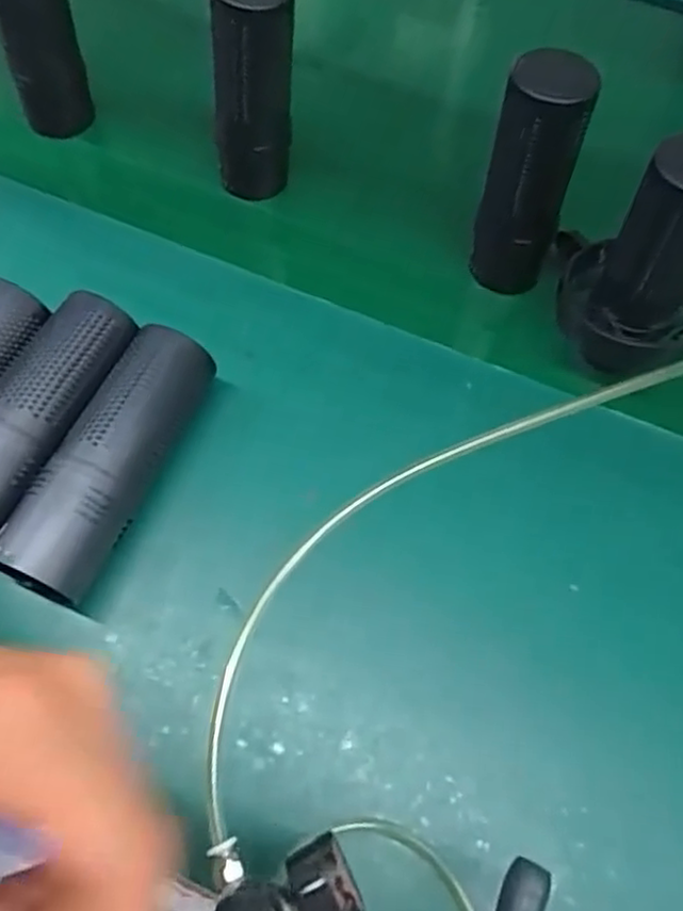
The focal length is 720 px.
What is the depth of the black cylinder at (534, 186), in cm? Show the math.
Opposite edges: (562, 48), (488, 290)
Real size ~ 17.1 cm
Apparent size = sqrt((562 - 488)**2 + (290 - 48)**2) = 253 px
Distance = focal length * real size / apparent size = 720 * 17.1 / 253 = 48.7 cm
